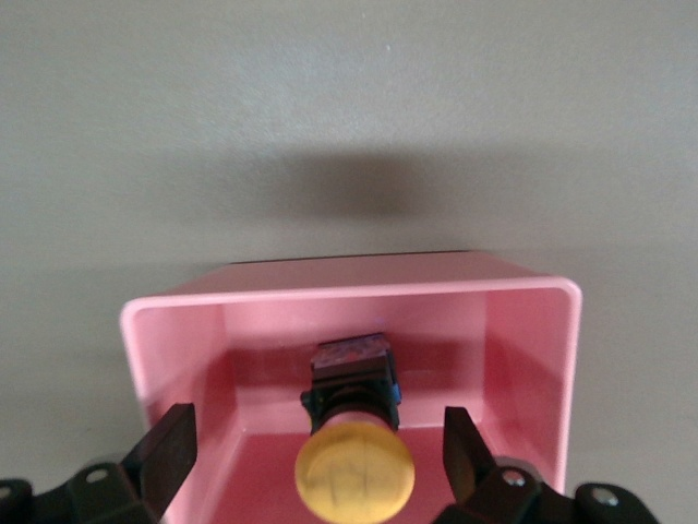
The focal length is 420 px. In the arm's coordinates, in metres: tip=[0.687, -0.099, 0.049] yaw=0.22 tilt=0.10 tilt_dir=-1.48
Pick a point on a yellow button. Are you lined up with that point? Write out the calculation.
Yellow button: at (354, 472)
Spot straight below the gripper: (324, 417)
Gap right in the picture ≈ 0.012 m
Gap up in the picture ≈ 0.000 m
Picture right, in the arm's axes = (cos(yaw), sin(yaw)) = (cos(0.22), sin(0.22)) = (0.976, 0.218)
Picture up, in the arm's axes = (-sin(yaw), cos(yaw)) = (-0.218, 0.976)
Move = gap right × picture right + gap up × picture up = 0.012 × (0.976, 0.218) + 0.000 × (-0.218, 0.976) = (0.012, 0.003) m
Target = tip + move = (0.687, -0.099) + (0.012, 0.003) = (0.699, -0.096) m
Length of the move = √(0.012² + 0.003²) = 0.012 m
Lined up (within 0.02 m)? 0.012 < 0.02, so yes
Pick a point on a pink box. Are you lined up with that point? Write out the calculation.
Pink box: at (524, 340)
Spot straight below the gripper: (324, 417)
Gap right in the picture ≈ 0.082 m
Gap up in the picture ≈ 0.026 m
Picture right, in the arm's axes = (cos(yaw), sin(yaw)) = (cos(0.22), sin(0.22)) = (0.976, 0.218)
Picture up, in the arm's axes = (-sin(yaw), cos(yaw)) = (-0.218, 0.976)
Move = gap right × picture right + gap up × picture up = 0.082 × (0.976, 0.218) + 0.026 × (-0.218, 0.976) = (0.074, 0.043) m
Target = tip + move = (0.687, -0.099) + (0.074, 0.043) = (0.761, -0.056) m
Length of the move = √(0.074² + 0.043²) = 0.086 m
Lined up (within 0.02 m)? 0.086 ≥ 0.02, so no
